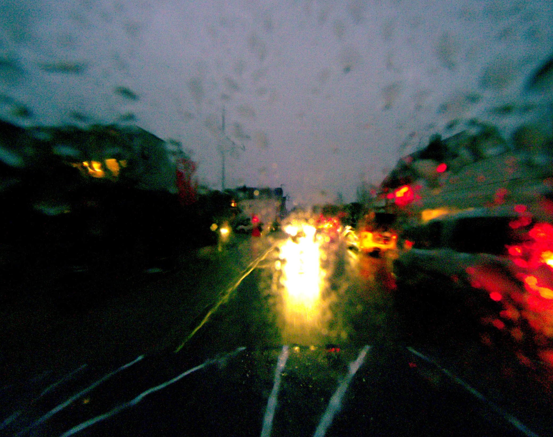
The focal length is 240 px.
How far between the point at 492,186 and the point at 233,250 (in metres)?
13.9

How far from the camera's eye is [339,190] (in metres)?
47.8

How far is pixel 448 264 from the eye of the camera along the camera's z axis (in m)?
3.75

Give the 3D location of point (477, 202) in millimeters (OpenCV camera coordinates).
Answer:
(9987, -802, 11655)

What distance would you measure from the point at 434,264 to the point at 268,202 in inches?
1754

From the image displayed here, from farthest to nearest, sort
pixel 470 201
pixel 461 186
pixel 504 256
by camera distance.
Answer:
pixel 461 186, pixel 470 201, pixel 504 256

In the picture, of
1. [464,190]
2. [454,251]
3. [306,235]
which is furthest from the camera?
[306,235]

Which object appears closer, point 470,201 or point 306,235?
point 470,201

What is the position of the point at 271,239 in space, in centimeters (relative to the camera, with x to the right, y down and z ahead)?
(-54, 206, 2327)

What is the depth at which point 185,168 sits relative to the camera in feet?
66.1

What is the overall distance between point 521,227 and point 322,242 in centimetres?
1657

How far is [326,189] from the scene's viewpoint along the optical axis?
4827 centimetres

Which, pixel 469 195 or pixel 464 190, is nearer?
pixel 469 195

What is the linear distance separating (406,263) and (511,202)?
31.1ft

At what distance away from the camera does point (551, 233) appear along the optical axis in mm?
2457

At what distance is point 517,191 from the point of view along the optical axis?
10.3m

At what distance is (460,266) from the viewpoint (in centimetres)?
350

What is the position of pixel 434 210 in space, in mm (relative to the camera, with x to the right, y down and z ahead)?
(10333, -515, 15493)

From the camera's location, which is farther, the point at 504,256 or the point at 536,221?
the point at 504,256

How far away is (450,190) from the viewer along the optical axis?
15.3m

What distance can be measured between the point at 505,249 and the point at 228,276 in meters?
6.62

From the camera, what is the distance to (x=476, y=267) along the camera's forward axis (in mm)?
3247

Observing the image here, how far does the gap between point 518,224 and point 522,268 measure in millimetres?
539
